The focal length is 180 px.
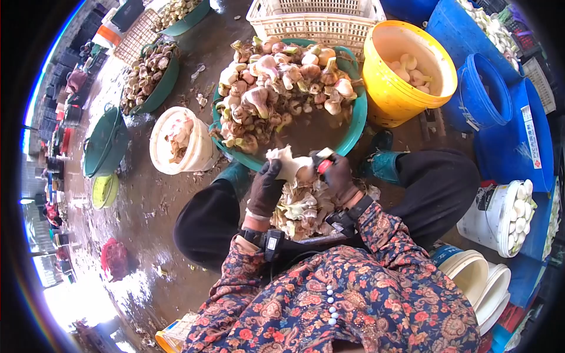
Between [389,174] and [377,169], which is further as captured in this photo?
[377,169]

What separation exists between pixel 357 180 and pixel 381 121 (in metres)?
0.257

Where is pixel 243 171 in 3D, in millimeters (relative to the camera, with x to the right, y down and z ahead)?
(-171, -22, 559)

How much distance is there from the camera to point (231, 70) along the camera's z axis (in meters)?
0.477

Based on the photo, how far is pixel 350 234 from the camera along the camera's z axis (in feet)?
1.222

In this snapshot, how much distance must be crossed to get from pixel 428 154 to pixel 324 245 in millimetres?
400

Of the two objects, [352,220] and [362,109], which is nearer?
[352,220]

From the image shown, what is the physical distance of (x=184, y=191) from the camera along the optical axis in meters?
0.783

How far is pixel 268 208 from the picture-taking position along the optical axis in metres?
0.391

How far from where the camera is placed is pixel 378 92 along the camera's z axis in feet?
1.557

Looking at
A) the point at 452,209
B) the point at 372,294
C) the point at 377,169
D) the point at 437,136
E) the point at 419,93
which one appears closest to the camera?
the point at 372,294

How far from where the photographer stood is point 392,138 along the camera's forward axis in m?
0.646

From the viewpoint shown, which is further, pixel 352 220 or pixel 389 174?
pixel 389 174

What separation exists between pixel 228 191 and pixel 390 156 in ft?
1.530

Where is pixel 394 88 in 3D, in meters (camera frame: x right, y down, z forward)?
(0.251, -0.234, 0.382)

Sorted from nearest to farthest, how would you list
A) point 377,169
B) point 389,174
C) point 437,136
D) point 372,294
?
point 372,294, point 389,174, point 377,169, point 437,136

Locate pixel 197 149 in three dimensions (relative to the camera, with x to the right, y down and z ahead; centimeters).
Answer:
(-34.9, -10.1, 55.7)

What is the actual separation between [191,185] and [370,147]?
0.816 meters

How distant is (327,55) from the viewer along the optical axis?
48.8 cm

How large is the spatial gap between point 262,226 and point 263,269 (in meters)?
0.107

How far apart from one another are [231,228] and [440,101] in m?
0.677

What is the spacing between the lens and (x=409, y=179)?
15.82 inches

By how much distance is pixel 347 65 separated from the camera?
0.540 metres
